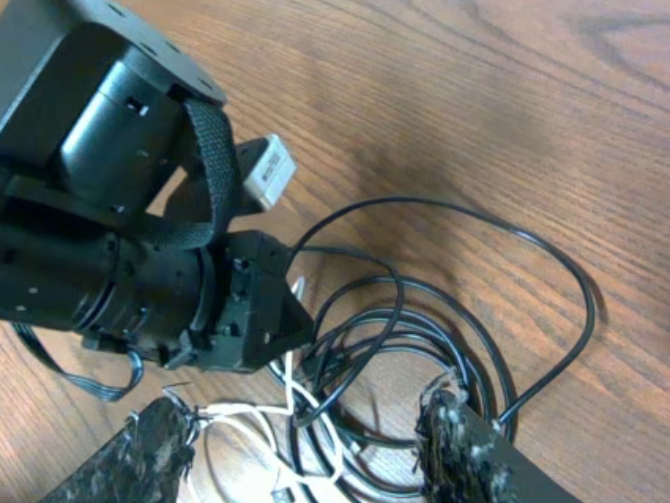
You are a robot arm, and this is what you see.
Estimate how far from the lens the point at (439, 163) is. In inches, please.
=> 16.6 inches
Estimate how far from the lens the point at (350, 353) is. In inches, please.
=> 15.3 inches
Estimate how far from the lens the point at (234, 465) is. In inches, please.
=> 15.2 inches
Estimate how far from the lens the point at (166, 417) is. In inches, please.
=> 3.3 inches
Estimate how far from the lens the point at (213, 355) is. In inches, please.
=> 9.4 inches
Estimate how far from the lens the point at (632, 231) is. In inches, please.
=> 14.3 inches
